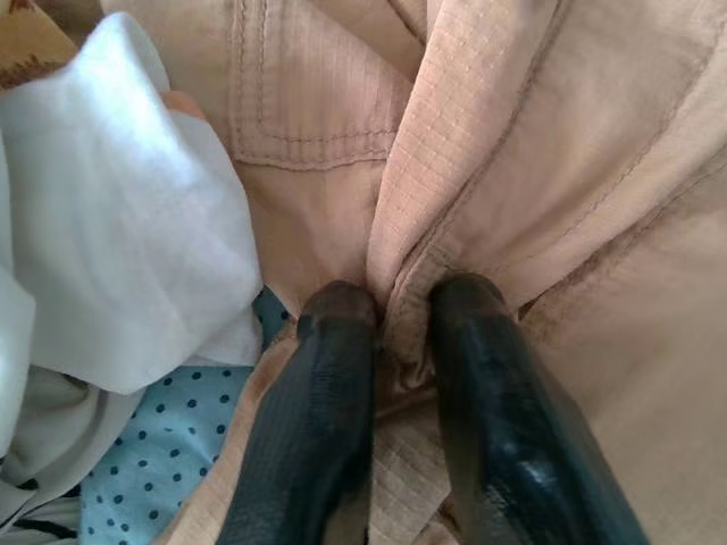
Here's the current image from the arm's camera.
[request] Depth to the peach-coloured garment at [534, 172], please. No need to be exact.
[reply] 9 cm
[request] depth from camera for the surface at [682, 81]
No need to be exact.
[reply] 9 cm
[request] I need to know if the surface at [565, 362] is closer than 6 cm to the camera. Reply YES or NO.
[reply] NO
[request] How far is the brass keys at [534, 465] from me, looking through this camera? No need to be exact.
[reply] I don't see any brass keys in this image.
